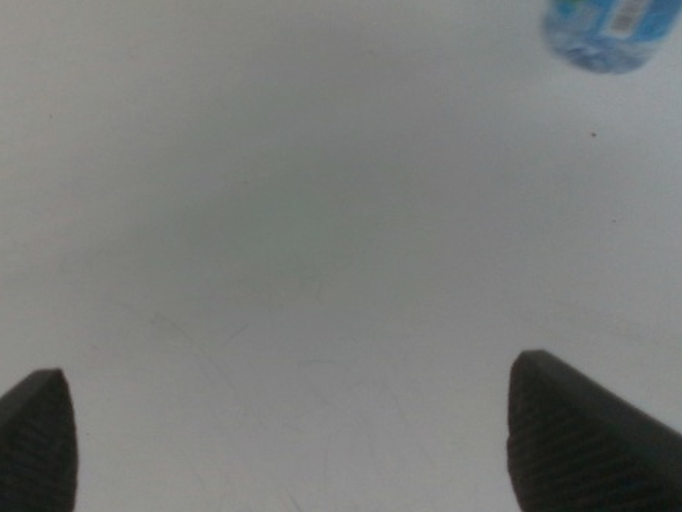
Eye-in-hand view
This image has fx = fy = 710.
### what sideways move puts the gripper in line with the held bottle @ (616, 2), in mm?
Right: 171 mm.

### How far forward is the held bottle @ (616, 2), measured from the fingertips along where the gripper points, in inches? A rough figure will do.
11 in.

